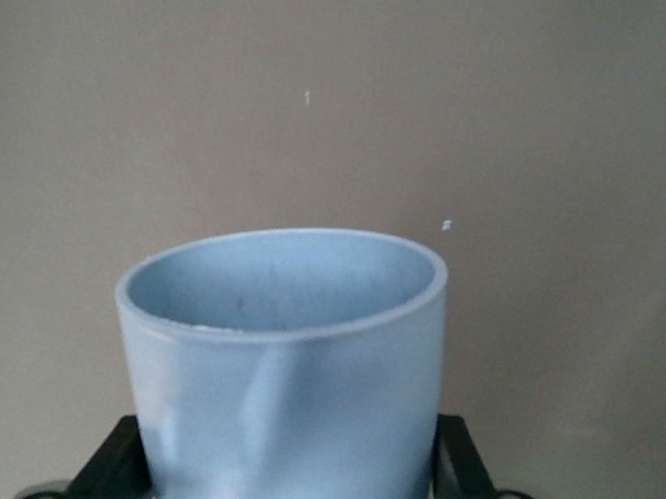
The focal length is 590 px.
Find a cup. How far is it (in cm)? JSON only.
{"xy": [282, 349], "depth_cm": 10.5}
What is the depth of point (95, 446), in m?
0.634
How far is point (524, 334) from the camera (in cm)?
53.4
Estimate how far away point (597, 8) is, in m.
0.408
